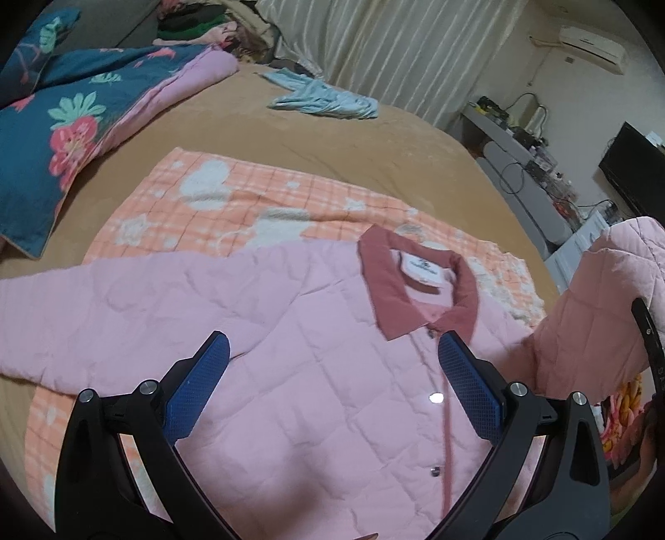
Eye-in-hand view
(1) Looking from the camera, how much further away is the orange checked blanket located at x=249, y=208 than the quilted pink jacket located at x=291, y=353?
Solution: 0.137 m
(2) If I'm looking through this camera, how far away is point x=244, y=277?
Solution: 0.288 m
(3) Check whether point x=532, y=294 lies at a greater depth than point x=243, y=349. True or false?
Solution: true
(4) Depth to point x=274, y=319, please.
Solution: 0.271 m
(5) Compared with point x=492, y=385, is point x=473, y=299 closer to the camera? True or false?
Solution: false
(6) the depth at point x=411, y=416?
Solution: 0.251 m
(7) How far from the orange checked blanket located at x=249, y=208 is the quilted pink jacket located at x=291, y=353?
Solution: 0.246 m
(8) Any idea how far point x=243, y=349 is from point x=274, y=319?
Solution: 0.051 m
